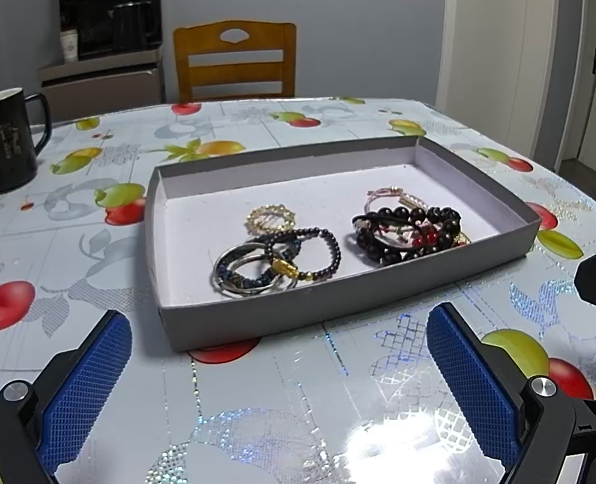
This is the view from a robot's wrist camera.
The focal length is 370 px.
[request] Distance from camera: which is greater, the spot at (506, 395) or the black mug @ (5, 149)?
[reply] The black mug @ (5, 149)
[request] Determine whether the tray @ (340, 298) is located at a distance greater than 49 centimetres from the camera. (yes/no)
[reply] No
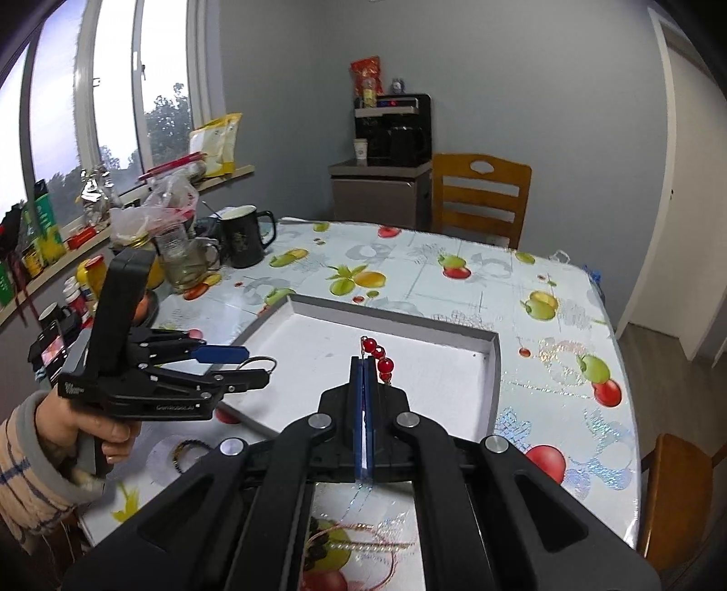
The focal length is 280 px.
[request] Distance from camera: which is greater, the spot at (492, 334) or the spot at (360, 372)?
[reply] The spot at (492, 334)
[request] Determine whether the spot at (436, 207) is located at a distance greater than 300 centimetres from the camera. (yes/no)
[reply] No
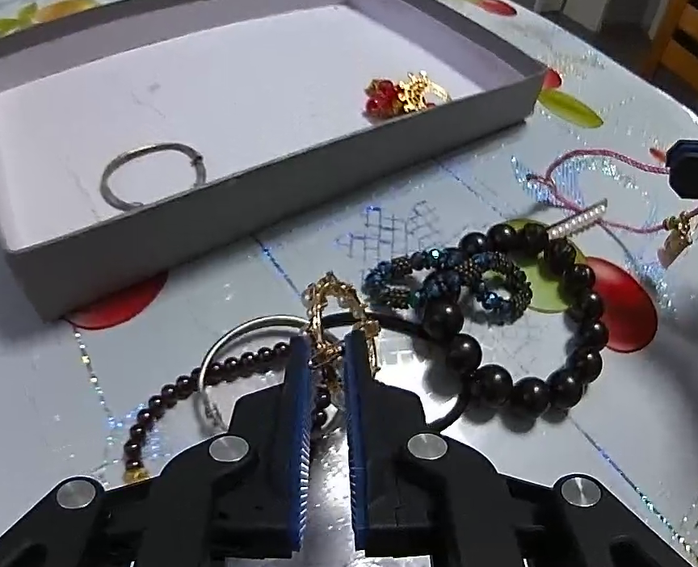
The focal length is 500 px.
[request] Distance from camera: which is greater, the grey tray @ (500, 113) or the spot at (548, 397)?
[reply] The grey tray @ (500, 113)
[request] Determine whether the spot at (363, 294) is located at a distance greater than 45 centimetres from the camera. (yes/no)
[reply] No
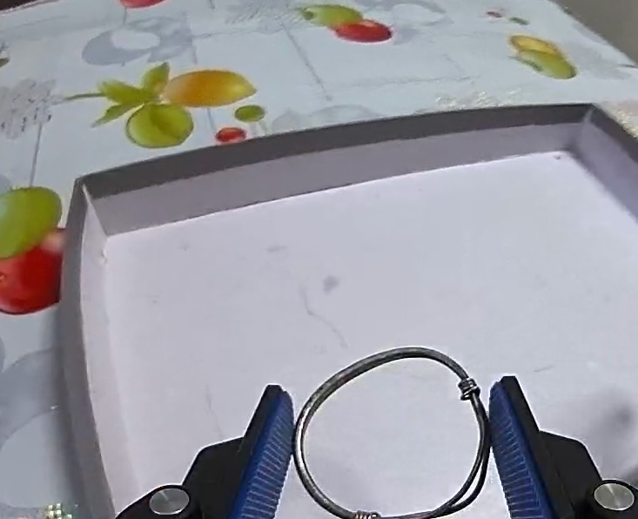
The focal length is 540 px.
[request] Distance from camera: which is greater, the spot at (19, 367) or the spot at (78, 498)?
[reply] The spot at (19, 367)
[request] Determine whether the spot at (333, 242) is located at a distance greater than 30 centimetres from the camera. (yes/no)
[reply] No
